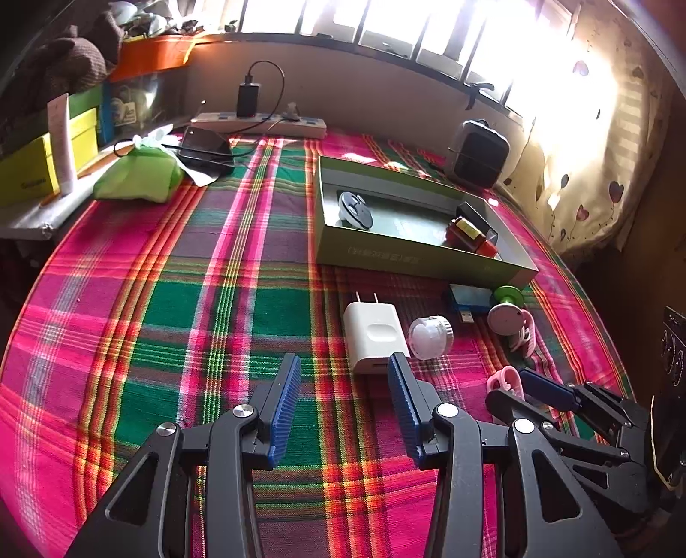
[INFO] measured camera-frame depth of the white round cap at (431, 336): 15.2cm.
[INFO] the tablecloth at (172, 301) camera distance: 15.0cm.
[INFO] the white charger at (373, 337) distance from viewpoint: 14.6cm.
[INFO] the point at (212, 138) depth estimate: 30.4cm.
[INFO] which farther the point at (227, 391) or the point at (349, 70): The point at (349, 70).
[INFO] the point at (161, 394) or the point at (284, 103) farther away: The point at (284, 103).
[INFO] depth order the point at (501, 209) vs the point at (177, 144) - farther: The point at (501, 209).
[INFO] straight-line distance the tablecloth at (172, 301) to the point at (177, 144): 23.0cm.
